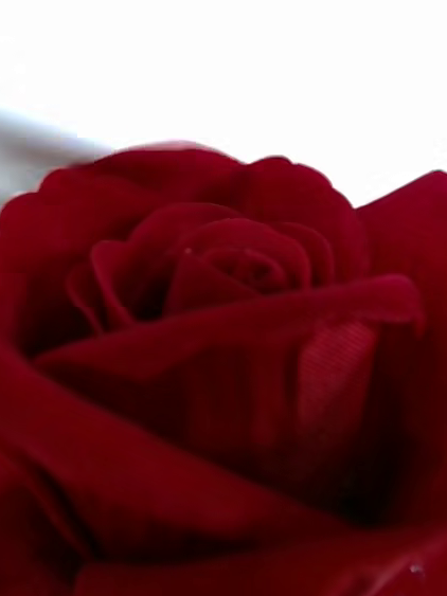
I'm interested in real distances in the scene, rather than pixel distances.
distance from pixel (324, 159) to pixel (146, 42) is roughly 12.5 centimetres
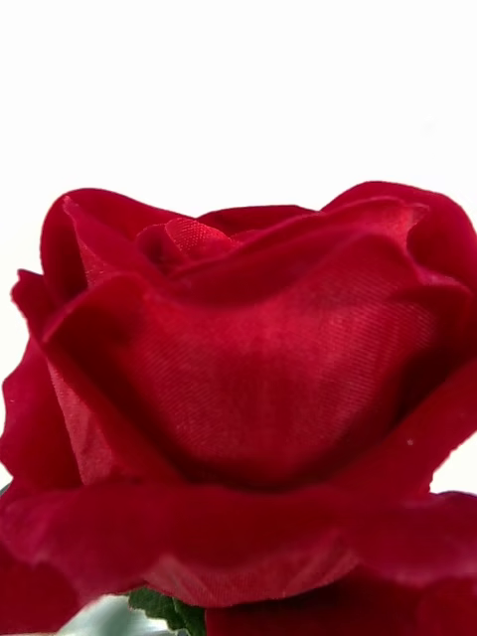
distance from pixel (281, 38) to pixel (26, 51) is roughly 14.0 centimetres
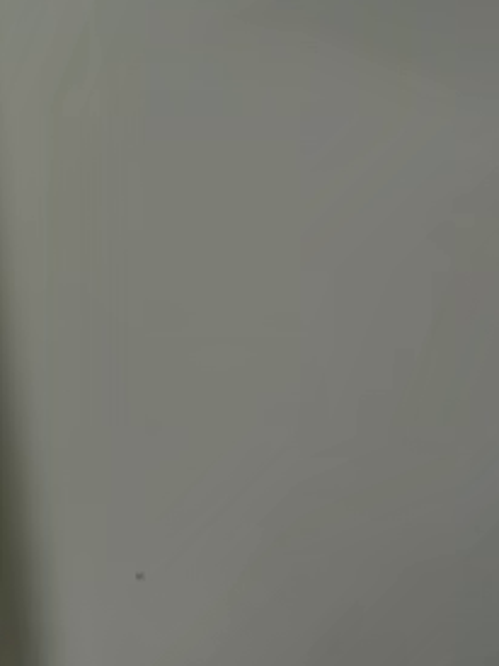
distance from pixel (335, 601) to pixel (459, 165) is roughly 13.1 centimetres
